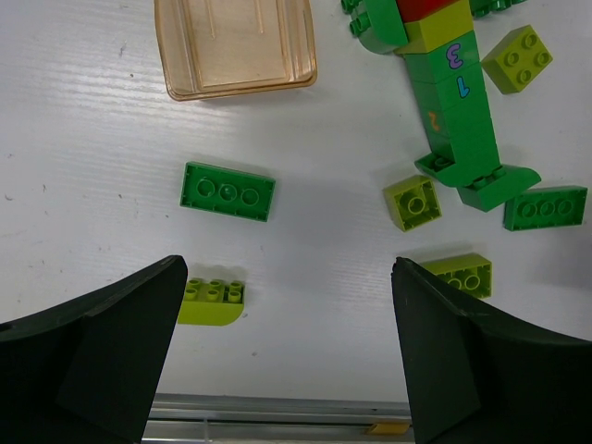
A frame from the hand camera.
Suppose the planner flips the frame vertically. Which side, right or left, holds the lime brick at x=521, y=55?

Right.

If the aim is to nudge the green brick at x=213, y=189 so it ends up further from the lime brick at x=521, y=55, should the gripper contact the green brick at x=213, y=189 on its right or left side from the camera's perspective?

Right.

